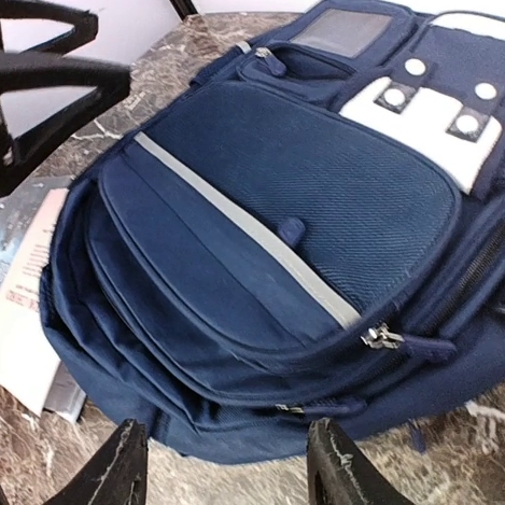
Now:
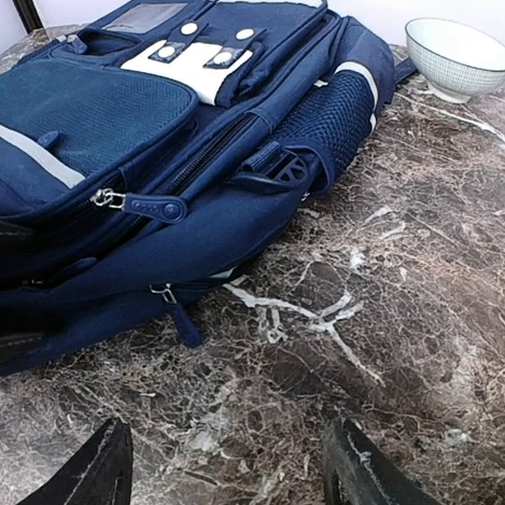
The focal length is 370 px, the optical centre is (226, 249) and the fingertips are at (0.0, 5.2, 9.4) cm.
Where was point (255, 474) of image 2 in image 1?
out of view
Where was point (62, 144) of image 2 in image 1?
[309, 239]
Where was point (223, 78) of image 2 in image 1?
[479, 163]
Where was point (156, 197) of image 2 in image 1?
[431, 341]
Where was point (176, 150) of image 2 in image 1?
[441, 267]
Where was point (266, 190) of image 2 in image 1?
out of view
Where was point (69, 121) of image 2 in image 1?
[307, 199]
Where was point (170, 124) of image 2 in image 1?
[442, 242]
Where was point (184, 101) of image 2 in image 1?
[448, 200]
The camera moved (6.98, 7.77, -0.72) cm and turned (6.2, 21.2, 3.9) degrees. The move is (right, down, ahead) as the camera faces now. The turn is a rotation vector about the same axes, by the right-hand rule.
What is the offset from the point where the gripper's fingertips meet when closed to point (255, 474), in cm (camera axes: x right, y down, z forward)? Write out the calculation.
Match in image 1: out of view, so can't triangulate
Depth ≈ 15.7 cm
Right of the camera ≈ 1.4 cm
Down from the camera ≈ 10.9 cm
From the fingertips = (right, down, depth) - fingertips = (1.4, 10.9, 15.7) - (0.0, 5.2, 9.4) = (1.4, 5.7, 6.3) cm
Between the fingers? no
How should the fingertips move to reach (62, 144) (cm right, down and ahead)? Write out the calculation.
Match in image 1: (309, 239)
Lens distortion: too large to triangulate
Depth ≈ 19.9 cm
Right of the camera ≈ -9.7 cm
Down from the camera ≈ -6.2 cm
From the fingertips = (right, down, depth) - fingertips = (-9.7, -6.2, 19.9) - (0.0, 5.2, 9.4) = (-9.7, -11.4, 10.5) cm
Between the fingers? no
